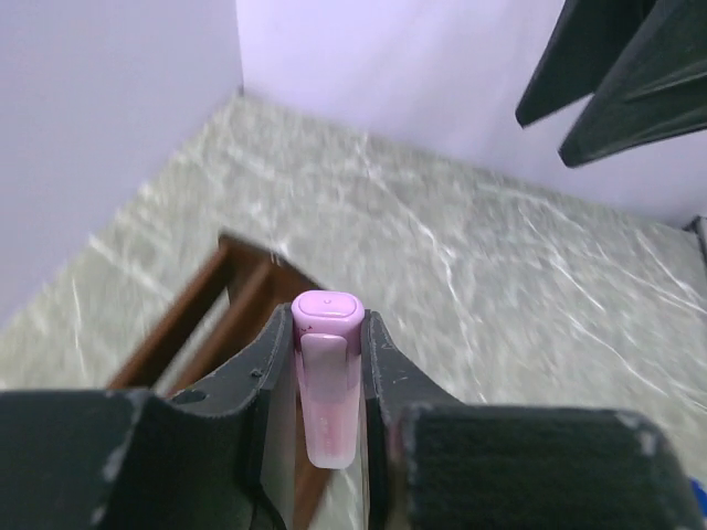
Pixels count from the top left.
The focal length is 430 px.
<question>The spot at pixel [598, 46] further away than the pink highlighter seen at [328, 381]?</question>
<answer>yes</answer>
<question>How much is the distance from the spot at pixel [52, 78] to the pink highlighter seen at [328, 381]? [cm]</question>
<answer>39.2 centimeters</answer>
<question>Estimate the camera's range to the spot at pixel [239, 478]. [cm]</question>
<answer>6.1 centimeters</answer>
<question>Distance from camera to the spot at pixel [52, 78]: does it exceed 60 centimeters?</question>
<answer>no</answer>
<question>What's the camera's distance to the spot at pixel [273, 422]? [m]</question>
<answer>0.080 meters</answer>
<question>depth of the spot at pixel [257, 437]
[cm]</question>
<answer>6.8 centimeters</answer>
